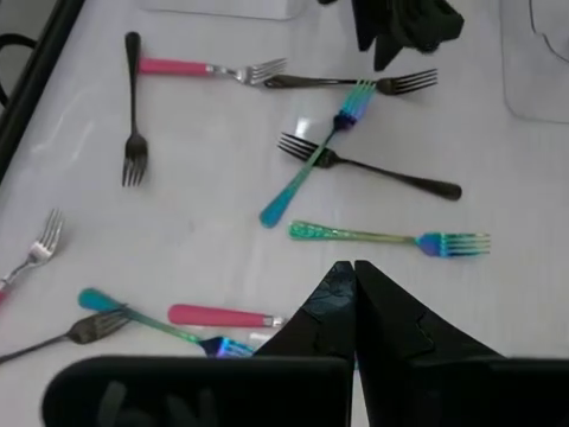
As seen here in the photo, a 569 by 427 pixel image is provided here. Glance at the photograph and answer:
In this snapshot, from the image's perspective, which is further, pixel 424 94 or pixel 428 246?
pixel 424 94

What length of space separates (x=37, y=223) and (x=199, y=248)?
0.599 feet

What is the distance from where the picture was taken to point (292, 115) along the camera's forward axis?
0.457 m

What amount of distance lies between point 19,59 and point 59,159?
1254 mm

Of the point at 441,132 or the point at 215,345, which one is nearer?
the point at 215,345

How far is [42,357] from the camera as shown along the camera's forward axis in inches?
15.35

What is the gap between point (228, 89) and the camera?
18.64 inches

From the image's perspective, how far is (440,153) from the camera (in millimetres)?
428

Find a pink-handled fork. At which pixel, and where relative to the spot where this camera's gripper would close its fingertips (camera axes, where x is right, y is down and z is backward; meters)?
[221, 317], offset (-0.080, 0.082, -0.275)

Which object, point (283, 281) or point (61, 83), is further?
point (61, 83)

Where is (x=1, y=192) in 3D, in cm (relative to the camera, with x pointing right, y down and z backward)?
(-31.5, -2.3, -45.0)

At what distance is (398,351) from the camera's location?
0.060 m

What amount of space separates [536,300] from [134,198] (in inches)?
17.30

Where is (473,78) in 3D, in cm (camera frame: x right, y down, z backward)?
(23.3, -16.6, -45.5)

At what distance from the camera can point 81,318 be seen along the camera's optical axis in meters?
0.400

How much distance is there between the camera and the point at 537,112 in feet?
1.412

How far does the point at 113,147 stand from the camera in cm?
45.9

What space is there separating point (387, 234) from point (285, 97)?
0.204 metres
